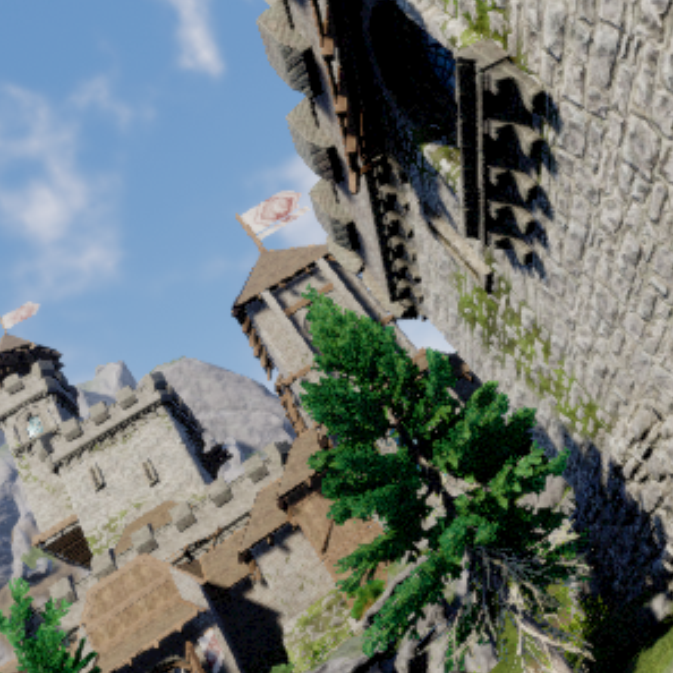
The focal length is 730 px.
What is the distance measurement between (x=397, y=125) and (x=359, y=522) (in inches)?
952

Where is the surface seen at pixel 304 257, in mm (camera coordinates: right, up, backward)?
(-1523, 4576, -40768)

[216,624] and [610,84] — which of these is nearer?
[610,84]

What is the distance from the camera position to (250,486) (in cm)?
5643

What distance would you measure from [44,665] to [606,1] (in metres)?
8.05

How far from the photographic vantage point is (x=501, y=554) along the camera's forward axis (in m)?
12.5

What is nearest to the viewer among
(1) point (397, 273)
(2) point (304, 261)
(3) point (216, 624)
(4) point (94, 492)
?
(1) point (397, 273)

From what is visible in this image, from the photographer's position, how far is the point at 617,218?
378 inches

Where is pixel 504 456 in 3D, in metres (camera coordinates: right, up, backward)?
(3.26, -2.24, -13.71)

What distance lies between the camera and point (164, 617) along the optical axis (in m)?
37.7

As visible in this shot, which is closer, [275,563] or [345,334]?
[345,334]

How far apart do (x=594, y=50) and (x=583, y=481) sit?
37.6ft

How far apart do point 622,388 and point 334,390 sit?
5201 millimetres

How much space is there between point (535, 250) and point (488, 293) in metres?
3.09

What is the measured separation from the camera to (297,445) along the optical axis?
3923 centimetres

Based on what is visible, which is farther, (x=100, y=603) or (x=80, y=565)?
(x=80, y=565)

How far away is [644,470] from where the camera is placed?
1229cm

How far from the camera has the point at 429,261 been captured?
18126 millimetres

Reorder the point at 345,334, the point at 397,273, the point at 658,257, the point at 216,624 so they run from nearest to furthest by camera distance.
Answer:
the point at 658,257 < the point at 345,334 < the point at 397,273 < the point at 216,624

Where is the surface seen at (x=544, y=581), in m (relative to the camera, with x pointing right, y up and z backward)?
(3.90, -4.44, -13.33)

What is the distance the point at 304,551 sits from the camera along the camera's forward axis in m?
38.2

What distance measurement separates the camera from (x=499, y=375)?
18.1m

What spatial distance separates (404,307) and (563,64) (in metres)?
13.3
